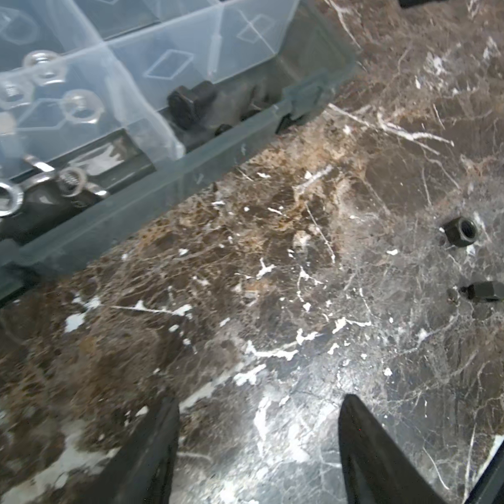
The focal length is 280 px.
Sideways distance, fingertips to the dark hex nut at (483, 291) in inches?
6.8 inches to the right

Sideways distance, fingertips to the black nut at (460, 229) in inches?
6.5 inches to the right

Quick check: fingertips to the black nut at (460, 229), along the approach axis, how far in inches?
roughly 5.9 inches

how far ahead along the gripper direction is the dark hex nut at (483, 291)
Report lengths in inches.
roughly 4.5 inches

